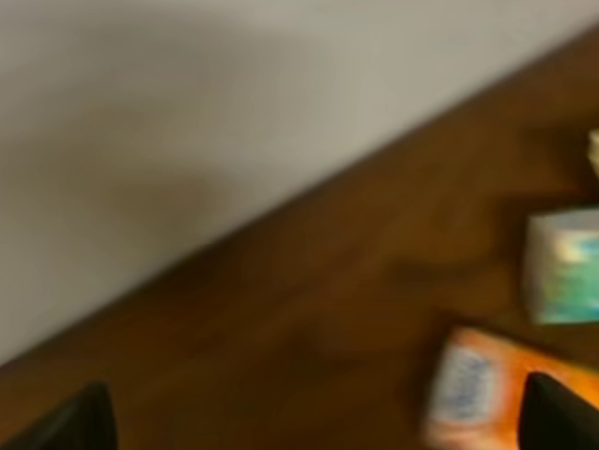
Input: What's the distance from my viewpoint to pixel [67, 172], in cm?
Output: 21.2 centimetres
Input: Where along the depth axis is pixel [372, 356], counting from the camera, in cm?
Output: 29.4 centimetres
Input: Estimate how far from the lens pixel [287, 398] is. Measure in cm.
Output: 28.4 centimetres
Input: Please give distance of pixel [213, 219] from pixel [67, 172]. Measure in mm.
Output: 97 millimetres
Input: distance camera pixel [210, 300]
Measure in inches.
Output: 12.1 inches
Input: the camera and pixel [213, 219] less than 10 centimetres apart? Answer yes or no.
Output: No
